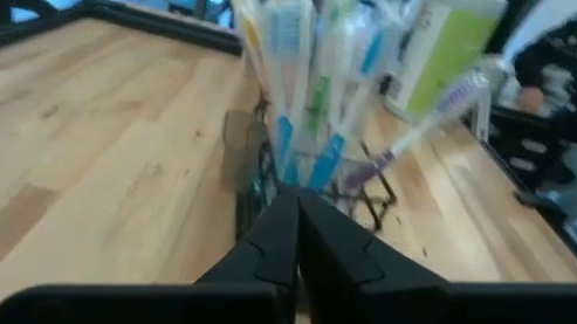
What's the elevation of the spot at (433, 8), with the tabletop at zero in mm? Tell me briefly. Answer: Its height is 177 millimeters.
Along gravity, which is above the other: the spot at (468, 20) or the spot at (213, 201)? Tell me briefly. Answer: The spot at (468, 20) is higher.
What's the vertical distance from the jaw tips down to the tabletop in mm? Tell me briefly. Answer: The drop is 153 millimeters.
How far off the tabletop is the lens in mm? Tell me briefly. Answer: The camera is at 219 millimeters.
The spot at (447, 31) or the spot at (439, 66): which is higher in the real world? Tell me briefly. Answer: The spot at (447, 31) is higher.
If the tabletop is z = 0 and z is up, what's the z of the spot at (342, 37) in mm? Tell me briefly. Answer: Its height is 181 millimeters.
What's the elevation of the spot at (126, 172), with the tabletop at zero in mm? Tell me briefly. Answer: It's 0 millimeters up.
